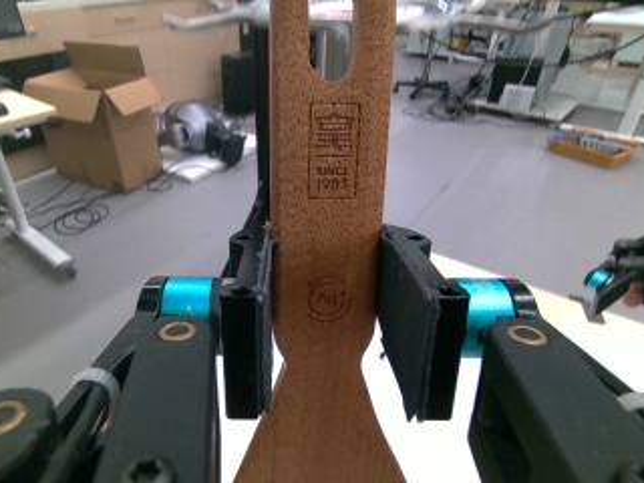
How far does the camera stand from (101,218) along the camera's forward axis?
194.8 centimetres

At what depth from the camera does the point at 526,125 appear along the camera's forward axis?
11.116 feet

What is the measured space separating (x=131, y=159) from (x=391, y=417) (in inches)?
80.67

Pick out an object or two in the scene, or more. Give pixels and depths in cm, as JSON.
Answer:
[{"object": "stamped wooden spatula", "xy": [331, 202], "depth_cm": 8.8}]

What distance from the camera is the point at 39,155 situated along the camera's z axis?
7.411ft

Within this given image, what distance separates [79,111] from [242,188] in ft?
2.75

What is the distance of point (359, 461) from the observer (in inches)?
3.93

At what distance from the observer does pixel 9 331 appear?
4.366 ft

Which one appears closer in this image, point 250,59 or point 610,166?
point 610,166

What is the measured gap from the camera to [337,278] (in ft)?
0.30

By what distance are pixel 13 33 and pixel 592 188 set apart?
2807 mm

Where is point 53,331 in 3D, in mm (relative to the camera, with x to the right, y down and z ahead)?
(-878, 293, 1343)

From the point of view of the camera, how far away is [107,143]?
200.7 centimetres

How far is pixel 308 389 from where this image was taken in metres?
0.09

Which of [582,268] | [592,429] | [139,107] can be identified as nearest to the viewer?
[592,429]

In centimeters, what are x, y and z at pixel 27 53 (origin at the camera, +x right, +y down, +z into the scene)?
(-146.2, -93.6, 201.7)

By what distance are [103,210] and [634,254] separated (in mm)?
2100

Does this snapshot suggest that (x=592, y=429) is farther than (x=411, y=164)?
No
